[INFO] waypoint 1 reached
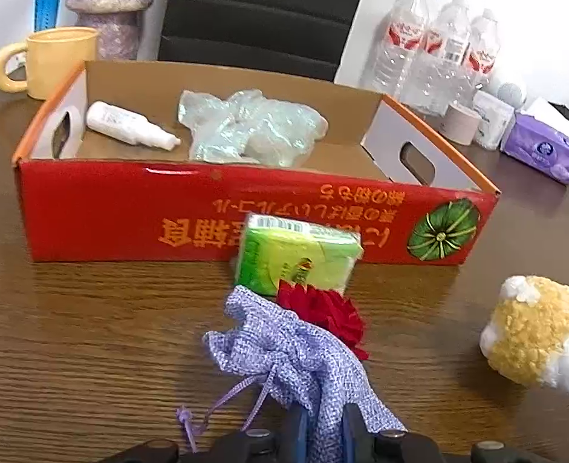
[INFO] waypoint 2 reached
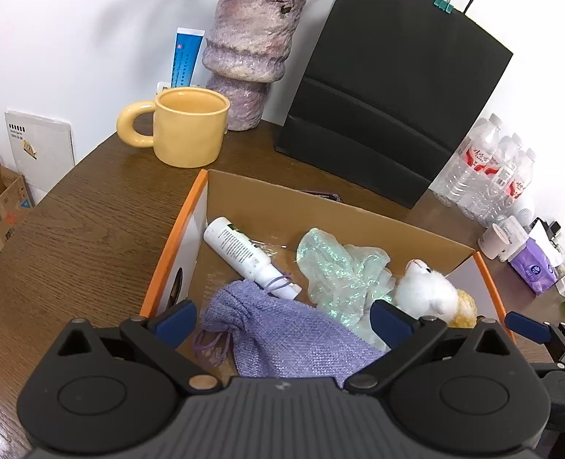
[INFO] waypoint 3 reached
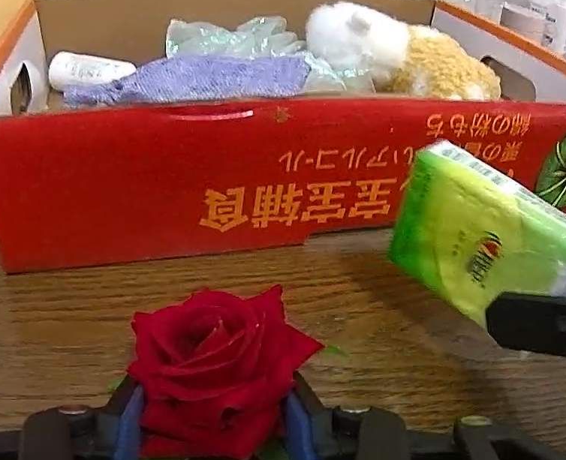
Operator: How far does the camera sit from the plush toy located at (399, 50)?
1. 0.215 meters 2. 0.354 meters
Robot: 2
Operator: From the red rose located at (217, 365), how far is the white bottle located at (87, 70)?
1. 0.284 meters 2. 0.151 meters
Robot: 1
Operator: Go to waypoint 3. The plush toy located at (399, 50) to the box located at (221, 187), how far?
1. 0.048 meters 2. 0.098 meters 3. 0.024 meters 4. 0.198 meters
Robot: 4
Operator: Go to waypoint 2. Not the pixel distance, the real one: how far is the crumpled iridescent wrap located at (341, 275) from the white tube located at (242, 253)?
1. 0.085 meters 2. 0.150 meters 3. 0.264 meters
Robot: 1
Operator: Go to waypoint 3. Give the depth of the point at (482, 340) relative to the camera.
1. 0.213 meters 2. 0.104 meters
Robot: 1
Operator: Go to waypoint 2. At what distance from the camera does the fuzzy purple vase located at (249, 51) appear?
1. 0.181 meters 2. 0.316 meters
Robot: 2
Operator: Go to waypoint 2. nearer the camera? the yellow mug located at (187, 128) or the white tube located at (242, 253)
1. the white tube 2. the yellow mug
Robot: 1
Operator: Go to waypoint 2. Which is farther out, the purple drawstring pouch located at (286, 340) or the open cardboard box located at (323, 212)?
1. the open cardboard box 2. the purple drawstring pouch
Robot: 1
